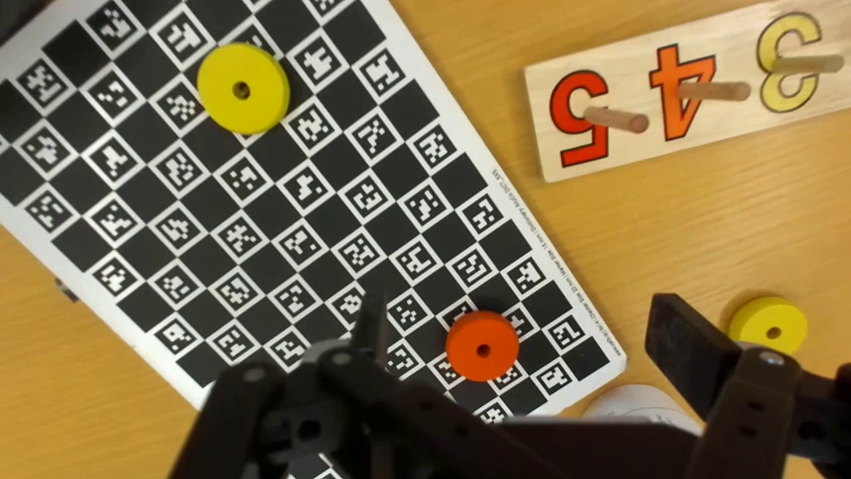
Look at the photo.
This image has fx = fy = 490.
For the orange disc at <483, 335>, is its width over 7 cm? Yes or no? no
Estimate how far from the lens the checked board at <312, 219> is. Tell me briefly. Seen from the camera, the checked board at <312, 219> lies at a depth of 23.1 cm.
